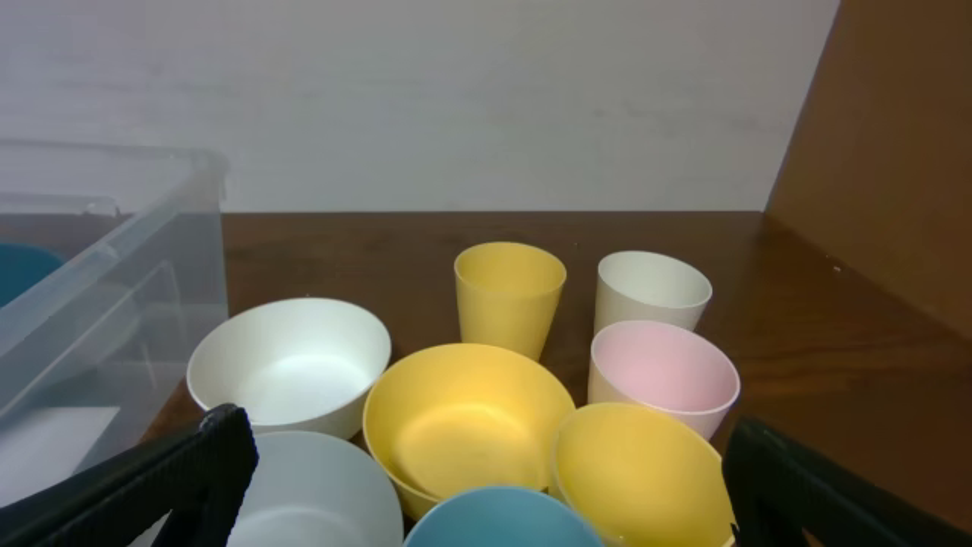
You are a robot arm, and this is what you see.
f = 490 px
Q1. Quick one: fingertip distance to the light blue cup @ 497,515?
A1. Close to 0.116 meters.

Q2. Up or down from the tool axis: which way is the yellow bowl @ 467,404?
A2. It's down.

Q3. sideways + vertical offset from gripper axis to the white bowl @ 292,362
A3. It's 0.138 meters to the left and 0.136 meters down in the gripper's frame.

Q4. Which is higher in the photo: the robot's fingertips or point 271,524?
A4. In the photo, the robot's fingertips appear higher than point 271,524.

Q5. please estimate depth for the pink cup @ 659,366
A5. 0.307 meters from the camera.

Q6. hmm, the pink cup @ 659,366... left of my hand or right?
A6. The answer is right.

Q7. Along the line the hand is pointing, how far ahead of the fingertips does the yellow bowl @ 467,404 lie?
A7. Looks like 0.195 meters.

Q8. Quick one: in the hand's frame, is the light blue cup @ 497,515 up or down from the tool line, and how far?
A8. Move the gripper 0.097 meters down.

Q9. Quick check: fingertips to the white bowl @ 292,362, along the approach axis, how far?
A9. 0.224 meters.

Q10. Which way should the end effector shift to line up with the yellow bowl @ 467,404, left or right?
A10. The answer is left.

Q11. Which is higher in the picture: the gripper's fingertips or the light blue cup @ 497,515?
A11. The gripper's fingertips are higher in the picture.

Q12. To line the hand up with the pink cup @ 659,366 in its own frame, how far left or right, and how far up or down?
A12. The in-plane displacement from the gripper axis to the pink cup @ 659,366 amounts to 0.110 meters to the right and 0.110 meters down.

